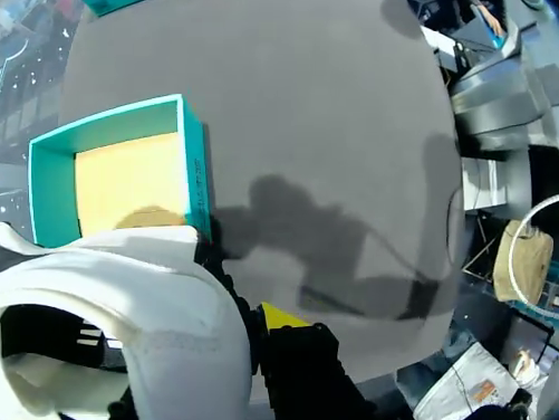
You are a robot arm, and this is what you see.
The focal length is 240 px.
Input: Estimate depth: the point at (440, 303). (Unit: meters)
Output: 0.490
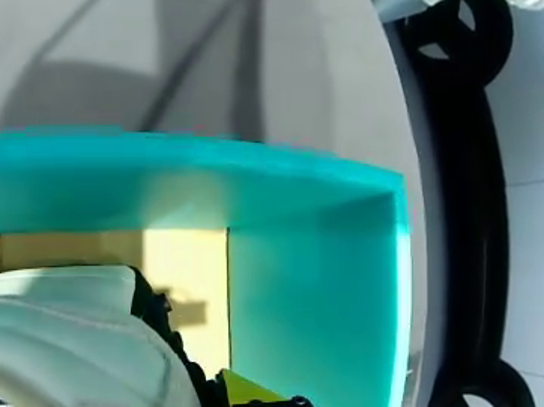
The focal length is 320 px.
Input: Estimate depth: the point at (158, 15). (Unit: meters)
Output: 0.220
